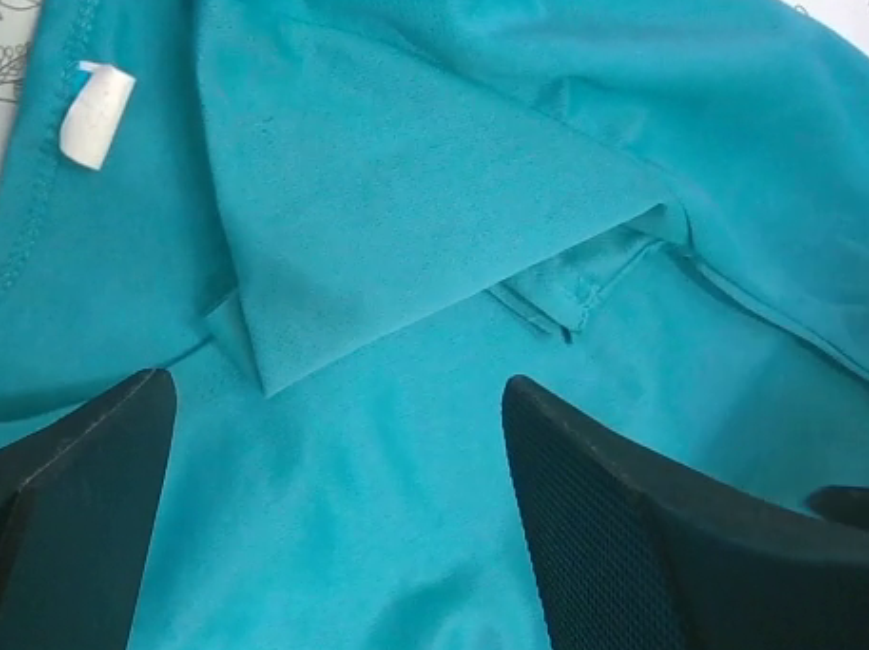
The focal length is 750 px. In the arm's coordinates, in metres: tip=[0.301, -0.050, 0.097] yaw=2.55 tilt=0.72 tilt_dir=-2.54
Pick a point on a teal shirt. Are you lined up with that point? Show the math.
Teal shirt: at (457, 137)
Where the gripper would land, going straight down: (265, 321)
Error right in the picture ≈ 0.053 m
Error up in the picture ≈ 0.050 m
Picture right, in the arm's axes = (cos(yaw), sin(yaw)) = (cos(2.55), sin(2.55)) = (-0.830, 0.558)
Picture up, in the arm's axes = (-sin(yaw), cos(yaw)) = (-0.558, -0.830)
Move = error right · picture right + error up · picture up = 0.053 · (-0.830, 0.558) + 0.050 · (-0.558, -0.830) = (-0.072, -0.012) m
Goal = tip + move = (0.301, -0.050) + (-0.072, -0.012) = (0.229, -0.062) m
Length of the move = √((-0.072)² + (-0.012)²) = 0.073 m
Lined up (within 0.02 m)? 0.073 ≥ 0.02, so no
